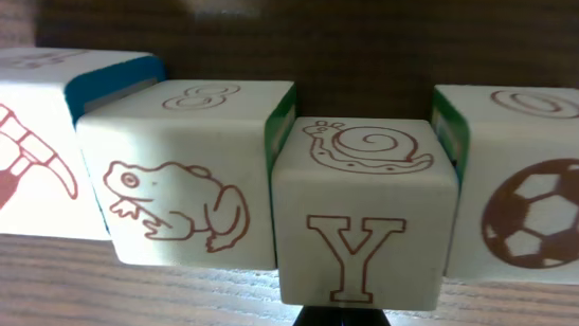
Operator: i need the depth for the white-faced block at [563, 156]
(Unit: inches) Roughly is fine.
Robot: ~2 inches
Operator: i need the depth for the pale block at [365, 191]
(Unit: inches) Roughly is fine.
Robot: ~2 inches
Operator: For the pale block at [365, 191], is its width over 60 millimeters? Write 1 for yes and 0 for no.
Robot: 0
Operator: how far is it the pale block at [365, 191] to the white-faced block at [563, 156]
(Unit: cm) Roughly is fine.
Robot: ~3 centimeters
